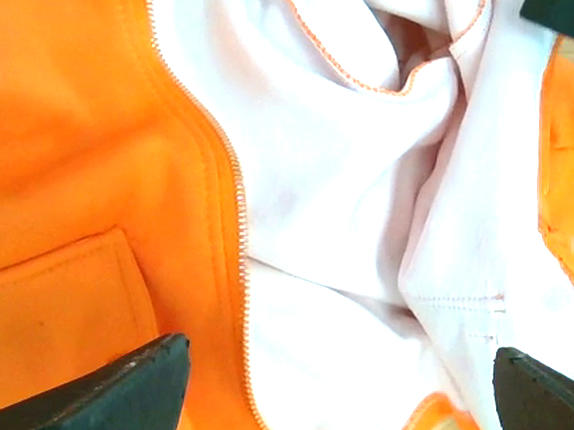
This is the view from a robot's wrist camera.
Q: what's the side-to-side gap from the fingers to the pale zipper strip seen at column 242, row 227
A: left by 3.6 centimetres
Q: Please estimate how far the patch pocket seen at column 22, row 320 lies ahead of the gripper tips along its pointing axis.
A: about 2.3 centimetres
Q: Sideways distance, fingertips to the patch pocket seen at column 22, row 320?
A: left by 11.0 centimetres
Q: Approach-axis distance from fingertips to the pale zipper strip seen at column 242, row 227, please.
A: about 5.5 centimetres
